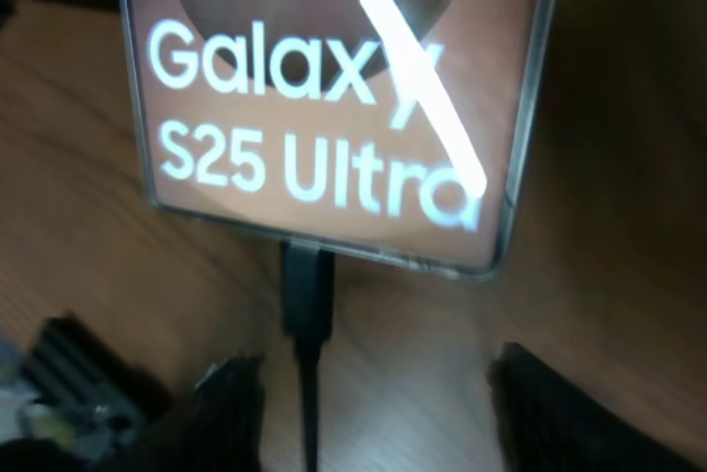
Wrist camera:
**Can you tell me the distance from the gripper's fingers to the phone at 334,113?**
2.4in, roughly.

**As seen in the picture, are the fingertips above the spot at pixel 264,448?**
Yes.

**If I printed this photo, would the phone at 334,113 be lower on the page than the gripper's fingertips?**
No.

